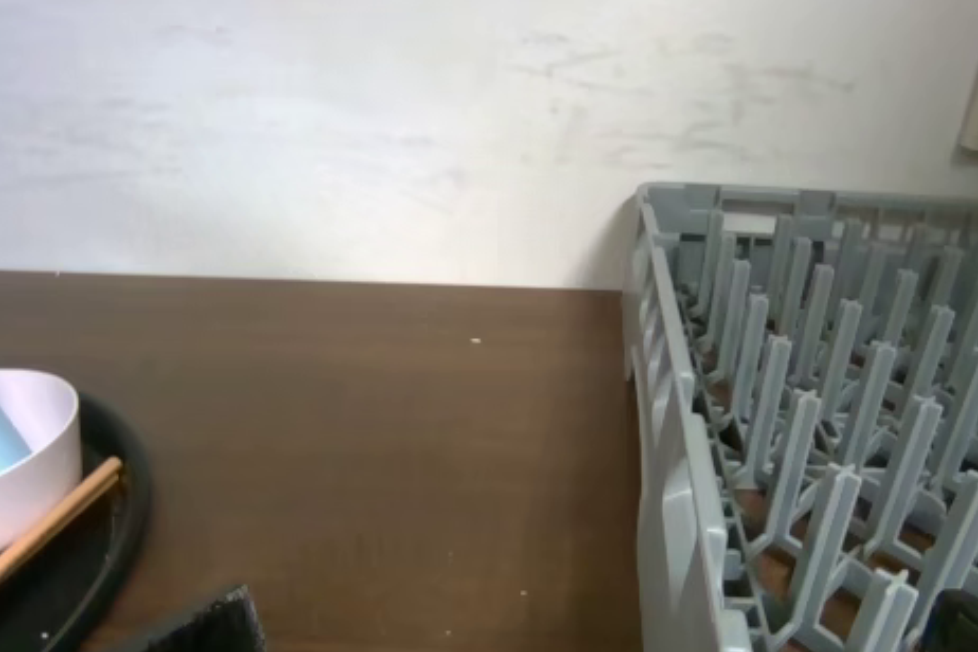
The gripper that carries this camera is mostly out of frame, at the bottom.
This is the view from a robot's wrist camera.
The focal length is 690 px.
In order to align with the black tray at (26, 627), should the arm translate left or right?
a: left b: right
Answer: a: left
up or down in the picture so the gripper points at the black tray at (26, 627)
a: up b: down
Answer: b: down
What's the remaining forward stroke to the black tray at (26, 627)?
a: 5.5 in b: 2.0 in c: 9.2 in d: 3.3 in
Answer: a: 5.5 in
